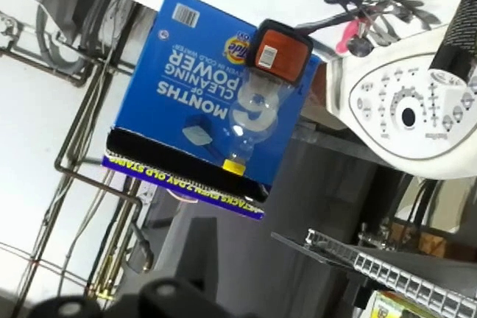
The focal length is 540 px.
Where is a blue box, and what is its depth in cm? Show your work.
Position in the image: (202, 123)
Edges: (179, 191), (245, 22)
Apparent span = sqrt((245 - 179)^2 + (191 - 22)^2) = 181 px
Physical span: about 31.5 cm
Depth = focal length * physical span / apparent span = 540 * 31.5 / 181 = 94.0 cm
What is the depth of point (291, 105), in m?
0.955
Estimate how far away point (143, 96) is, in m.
0.901
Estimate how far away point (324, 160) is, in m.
1.397
